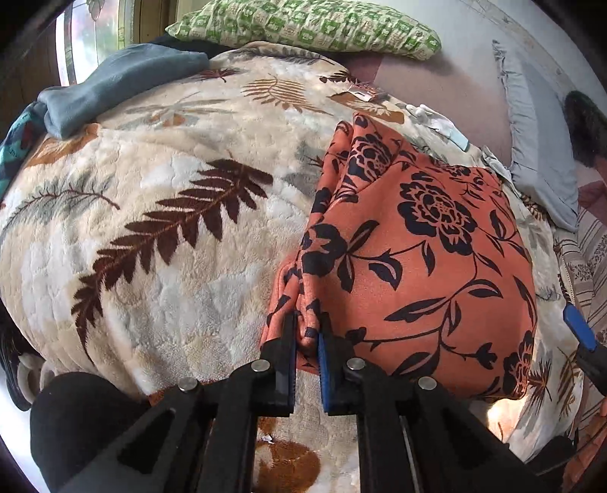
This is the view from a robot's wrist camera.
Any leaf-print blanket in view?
yes
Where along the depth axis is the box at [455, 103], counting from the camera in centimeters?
not in this picture
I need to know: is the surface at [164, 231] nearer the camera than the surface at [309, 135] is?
yes
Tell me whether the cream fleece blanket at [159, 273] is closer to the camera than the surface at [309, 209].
yes
